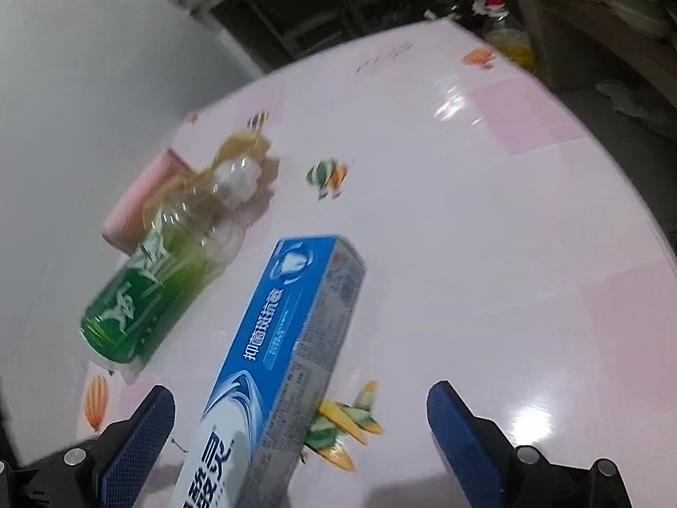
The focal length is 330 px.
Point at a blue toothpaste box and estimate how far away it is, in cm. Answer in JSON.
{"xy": [267, 393], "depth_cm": 15.5}
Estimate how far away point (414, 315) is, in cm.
16.9
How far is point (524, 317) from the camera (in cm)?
13.1
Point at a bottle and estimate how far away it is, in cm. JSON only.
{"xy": [193, 237], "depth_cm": 25.6}
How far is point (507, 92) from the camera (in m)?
0.19
